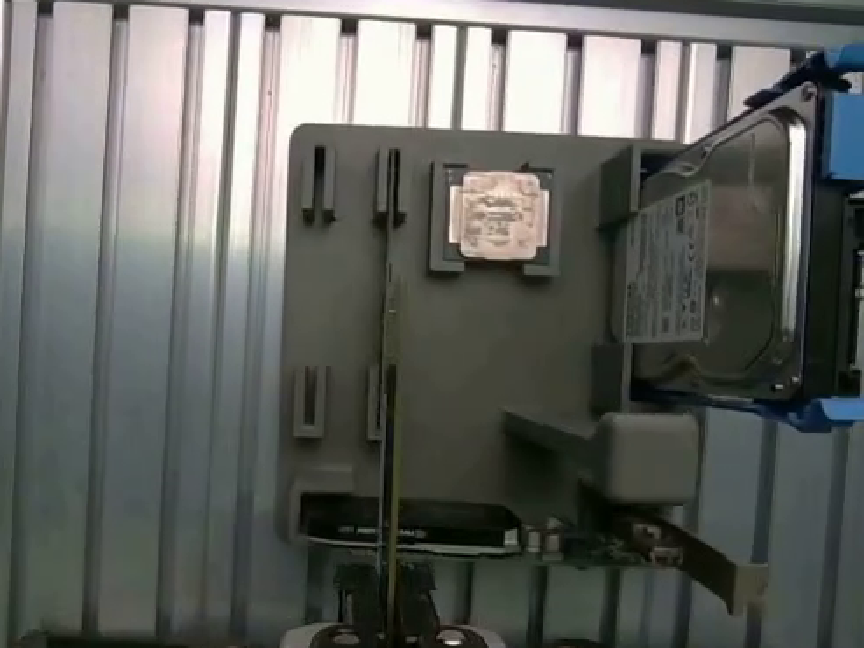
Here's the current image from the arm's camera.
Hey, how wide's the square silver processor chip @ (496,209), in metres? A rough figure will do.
approximately 0.05 m

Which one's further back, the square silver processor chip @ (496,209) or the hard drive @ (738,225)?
the square silver processor chip

